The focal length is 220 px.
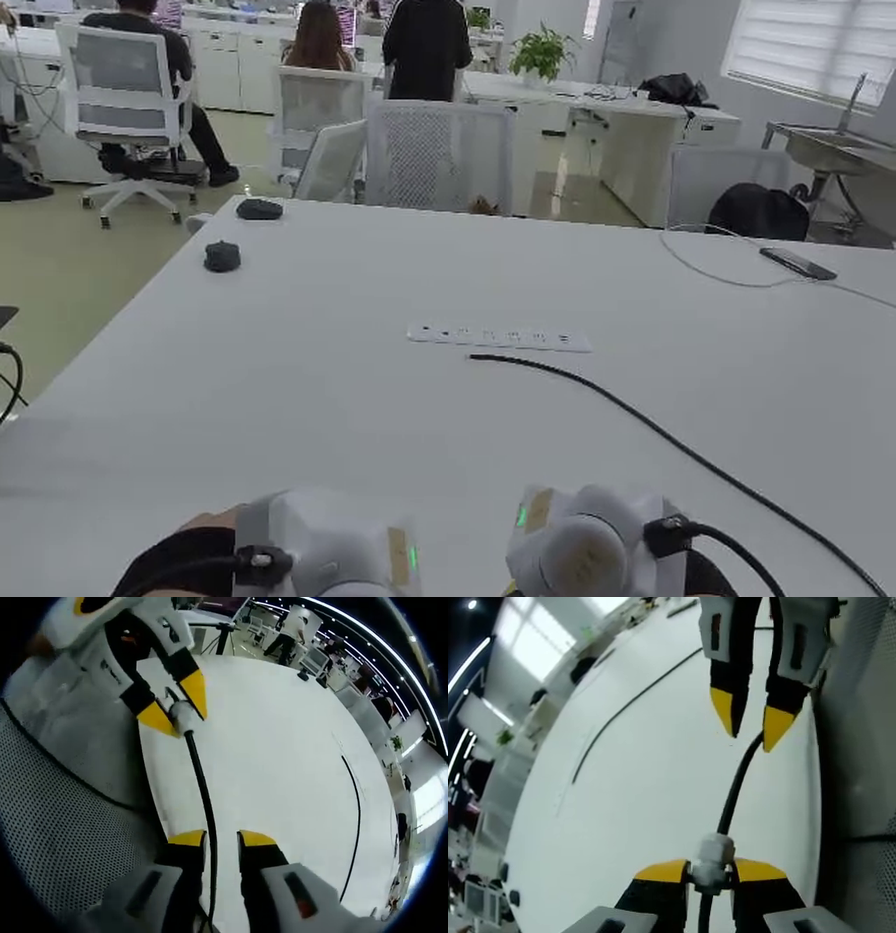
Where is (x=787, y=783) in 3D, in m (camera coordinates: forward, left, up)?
(0.207, -0.123, -0.021)

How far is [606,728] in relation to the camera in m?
0.55

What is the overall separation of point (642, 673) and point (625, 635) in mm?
860

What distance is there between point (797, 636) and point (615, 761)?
0.40 metres

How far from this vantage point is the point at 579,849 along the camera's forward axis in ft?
1.23

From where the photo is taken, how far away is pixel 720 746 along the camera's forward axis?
0.29m

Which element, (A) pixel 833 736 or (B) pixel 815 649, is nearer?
(B) pixel 815 649

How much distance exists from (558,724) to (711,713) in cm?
91.7

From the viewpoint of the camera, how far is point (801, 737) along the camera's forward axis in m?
0.22

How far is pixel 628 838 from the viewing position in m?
0.31

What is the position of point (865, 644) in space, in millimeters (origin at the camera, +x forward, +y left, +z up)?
(112, -169, 113)

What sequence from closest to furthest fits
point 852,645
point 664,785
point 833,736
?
point 852,645 < point 833,736 < point 664,785

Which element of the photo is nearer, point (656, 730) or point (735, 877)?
point (735, 877)

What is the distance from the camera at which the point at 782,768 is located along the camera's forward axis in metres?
0.22

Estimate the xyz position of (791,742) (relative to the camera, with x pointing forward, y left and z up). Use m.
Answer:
(0.227, -0.140, 0.027)

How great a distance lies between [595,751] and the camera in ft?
1.71

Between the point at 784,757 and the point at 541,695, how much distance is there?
11.988ft

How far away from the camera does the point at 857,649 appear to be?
4.92 inches

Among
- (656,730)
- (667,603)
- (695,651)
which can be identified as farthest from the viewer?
(667,603)

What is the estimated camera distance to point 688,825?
0.849 ft

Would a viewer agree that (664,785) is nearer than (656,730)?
Yes

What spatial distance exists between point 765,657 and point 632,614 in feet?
4.18

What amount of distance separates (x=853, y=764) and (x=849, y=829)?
0.221 ft
